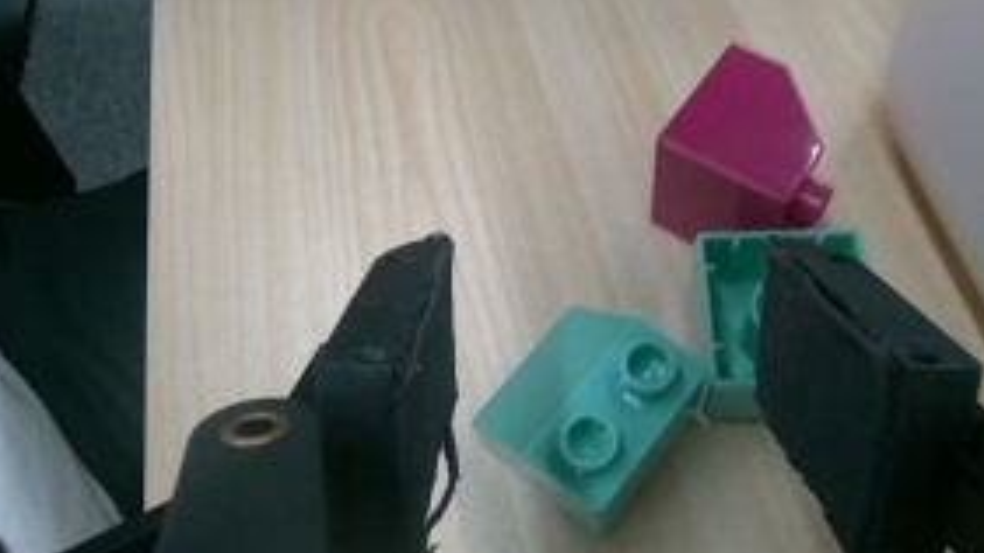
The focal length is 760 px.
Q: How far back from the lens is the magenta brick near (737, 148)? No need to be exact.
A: Its depth is about 15 cm.
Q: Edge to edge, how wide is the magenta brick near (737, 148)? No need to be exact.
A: About 3 cm, judging by the image.
